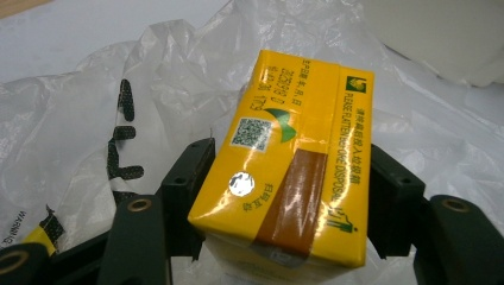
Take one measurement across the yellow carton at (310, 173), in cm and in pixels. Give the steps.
Real size ≈ 3.3 cm
Endpoints: (218, 155), (367, 185)
Size in the image = sqrt((367 - 218)^2 + (185 - 155)^2) = 152 px
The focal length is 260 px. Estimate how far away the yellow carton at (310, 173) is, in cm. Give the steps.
Distance from the camera = focal length * real size / size in the image = 260 * 3.3 / 152 = 5.6 cm
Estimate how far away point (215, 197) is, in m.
0.054
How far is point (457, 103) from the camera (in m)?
0.215
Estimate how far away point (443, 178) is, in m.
0.178
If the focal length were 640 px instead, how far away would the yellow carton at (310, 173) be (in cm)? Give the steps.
Distance from the camera = focal length * real size / size in the image = 640 * 3.3 / 152 = 13.9 cm
